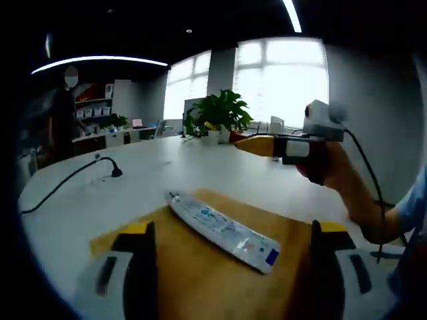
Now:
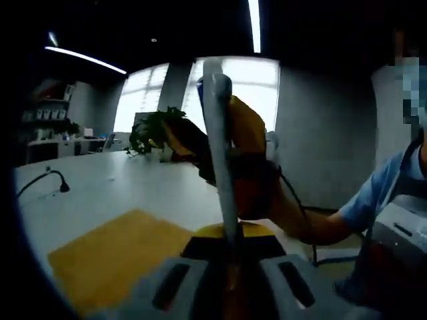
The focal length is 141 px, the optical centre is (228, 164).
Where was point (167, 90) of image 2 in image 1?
[213, 75]
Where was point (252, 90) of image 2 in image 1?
[300, 70]
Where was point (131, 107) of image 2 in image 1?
[179, 96]
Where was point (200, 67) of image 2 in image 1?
[244, 51]
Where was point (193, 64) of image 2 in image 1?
[236, 48]
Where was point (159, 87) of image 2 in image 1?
[206, 74]
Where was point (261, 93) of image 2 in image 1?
[309, 73]
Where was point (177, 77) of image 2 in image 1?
[220, 62]
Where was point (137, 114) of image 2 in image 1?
[186, 101]
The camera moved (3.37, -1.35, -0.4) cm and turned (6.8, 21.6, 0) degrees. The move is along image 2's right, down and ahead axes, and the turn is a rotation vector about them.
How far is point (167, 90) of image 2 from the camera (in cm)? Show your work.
In image 1: (213, 75)
Lens distortion: too large to triangulate
Estimated depth ~ 245.5 cm
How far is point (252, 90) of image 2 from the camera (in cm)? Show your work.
In image 1: (300, 70)
Lens distortion: too large to triangulate
Estimated depth ~ 221.8 cm
